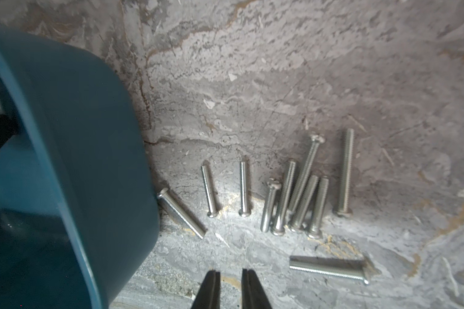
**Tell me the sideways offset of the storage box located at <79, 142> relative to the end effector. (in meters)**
left by 0.070 m

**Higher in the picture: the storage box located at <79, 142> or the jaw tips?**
the storage box located at <79, 142>

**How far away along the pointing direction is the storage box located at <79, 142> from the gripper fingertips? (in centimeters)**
2.3 cm

